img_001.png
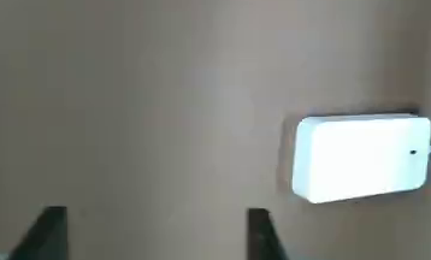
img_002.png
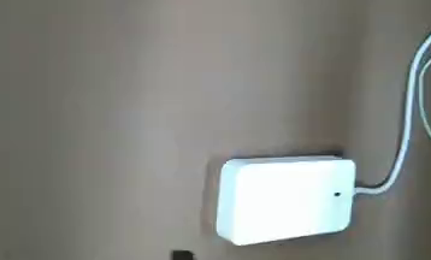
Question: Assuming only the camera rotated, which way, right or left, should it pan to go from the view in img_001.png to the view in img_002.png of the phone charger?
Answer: Right.

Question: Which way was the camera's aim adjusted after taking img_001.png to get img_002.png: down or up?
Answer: Up.

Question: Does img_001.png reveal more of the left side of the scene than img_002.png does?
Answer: Yes.

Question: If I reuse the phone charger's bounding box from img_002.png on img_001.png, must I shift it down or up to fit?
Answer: Up.

